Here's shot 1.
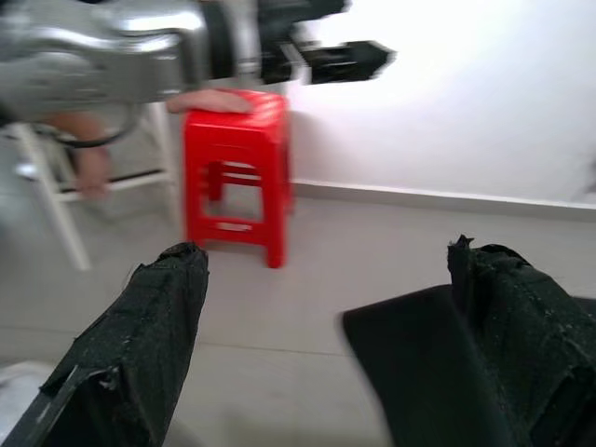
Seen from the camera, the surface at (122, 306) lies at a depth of 7.0 centimeters.
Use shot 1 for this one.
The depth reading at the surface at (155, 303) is 7.2 centimeters.
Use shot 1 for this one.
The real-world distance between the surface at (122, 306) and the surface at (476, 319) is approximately 7.8 centimeters.
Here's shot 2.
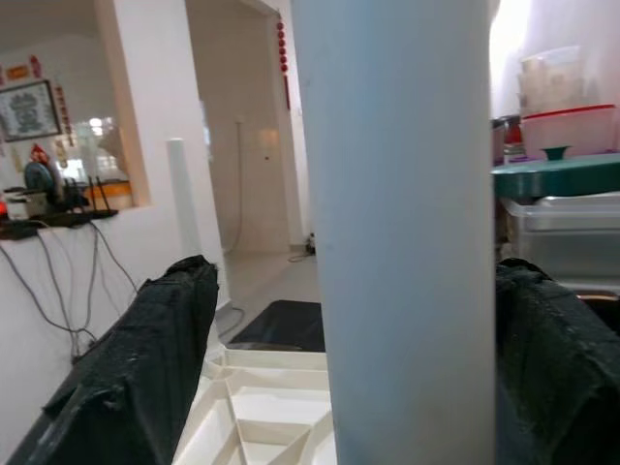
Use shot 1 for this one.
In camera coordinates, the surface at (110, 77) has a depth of 22.2 centimeters.
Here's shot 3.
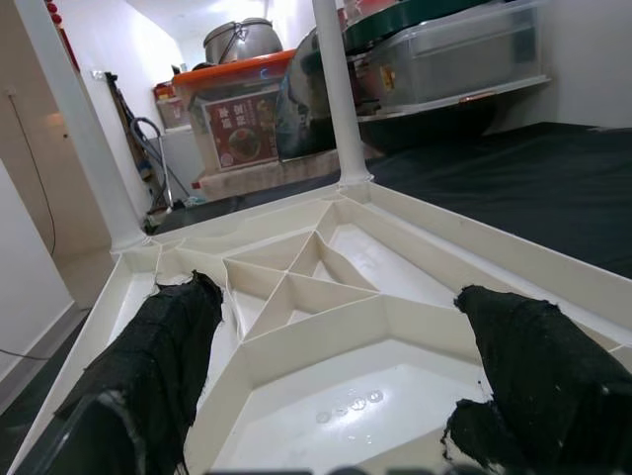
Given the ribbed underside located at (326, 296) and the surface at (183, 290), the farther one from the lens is the ribbed underside located at (326, 296).
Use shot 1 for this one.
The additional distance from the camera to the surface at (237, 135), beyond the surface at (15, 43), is 71.8 centimeters.
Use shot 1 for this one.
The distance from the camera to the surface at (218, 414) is 83.5 centimeters.
